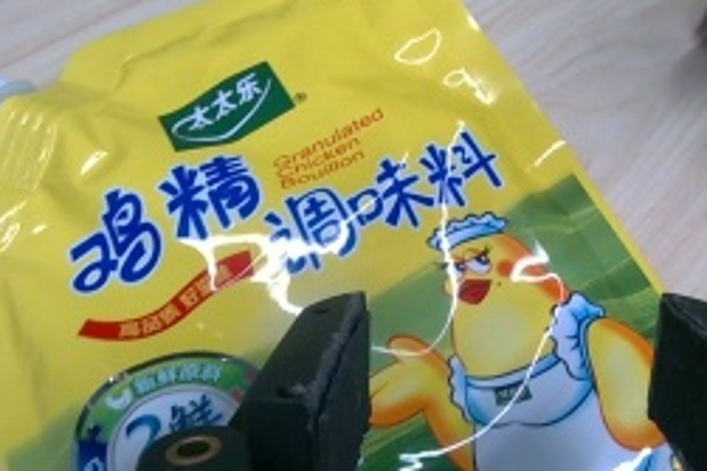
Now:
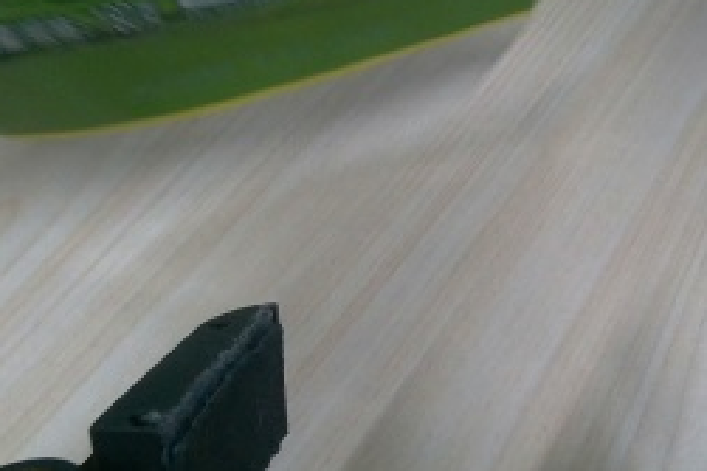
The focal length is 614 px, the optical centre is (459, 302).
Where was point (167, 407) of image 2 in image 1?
on the gripper
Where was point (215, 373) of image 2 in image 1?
on the gripper
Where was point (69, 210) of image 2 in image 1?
hidden
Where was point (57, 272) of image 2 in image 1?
out of view
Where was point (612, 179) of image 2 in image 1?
out of view
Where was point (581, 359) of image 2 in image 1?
out of view
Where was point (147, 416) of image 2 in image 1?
on the gripper
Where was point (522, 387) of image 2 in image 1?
out of view
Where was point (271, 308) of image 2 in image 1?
on the gripper
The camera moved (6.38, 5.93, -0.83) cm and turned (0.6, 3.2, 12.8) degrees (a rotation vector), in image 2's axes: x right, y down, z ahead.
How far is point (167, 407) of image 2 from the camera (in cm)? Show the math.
Same point in image 1: it moves with the camera, so can't triangulate
Depth by eye ≈ 6.4 cm
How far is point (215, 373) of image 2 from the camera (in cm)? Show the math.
Same point in image 1: it moves with the camera, so can't triangulate
Depth by eye ≈ 7.3 cm
